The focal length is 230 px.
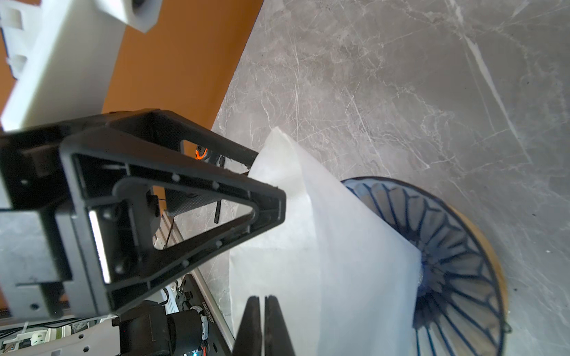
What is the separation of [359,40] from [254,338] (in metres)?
0.361

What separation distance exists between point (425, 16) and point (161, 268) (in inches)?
13.91

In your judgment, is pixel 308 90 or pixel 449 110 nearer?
pixel 449 110

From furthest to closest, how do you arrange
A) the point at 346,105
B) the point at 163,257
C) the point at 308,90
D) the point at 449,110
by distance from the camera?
the point at 308,90, the point at 346,105, the point at 449,110, the point at 163,257

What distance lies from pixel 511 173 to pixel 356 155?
0.449 ft

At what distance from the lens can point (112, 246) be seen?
79mm

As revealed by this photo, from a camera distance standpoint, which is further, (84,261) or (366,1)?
(366,1)

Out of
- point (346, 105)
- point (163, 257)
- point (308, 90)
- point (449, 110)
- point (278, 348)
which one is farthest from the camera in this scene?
point (308, 90)

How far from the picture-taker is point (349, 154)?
1.005 ft

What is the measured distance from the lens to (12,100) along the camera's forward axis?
2.99 inches

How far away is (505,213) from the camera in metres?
0.210

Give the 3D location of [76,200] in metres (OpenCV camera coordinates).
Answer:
(-0.065, 0.007, 0.067)

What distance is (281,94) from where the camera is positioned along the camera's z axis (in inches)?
16.11

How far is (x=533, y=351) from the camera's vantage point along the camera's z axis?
18.7 centimetres

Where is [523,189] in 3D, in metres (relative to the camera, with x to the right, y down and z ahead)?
(0.194, 0.009, 0.206)

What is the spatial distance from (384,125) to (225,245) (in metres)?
0.251

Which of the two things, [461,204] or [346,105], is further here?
[346,105]

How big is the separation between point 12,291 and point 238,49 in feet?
1.866

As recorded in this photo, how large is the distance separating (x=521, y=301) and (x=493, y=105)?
6.11 inches

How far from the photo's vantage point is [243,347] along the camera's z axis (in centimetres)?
6.7

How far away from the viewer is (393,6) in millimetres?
307

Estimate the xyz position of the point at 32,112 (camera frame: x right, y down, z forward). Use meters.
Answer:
(-0.094, -0.023, 0.078)

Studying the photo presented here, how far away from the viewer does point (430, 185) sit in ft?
0.808
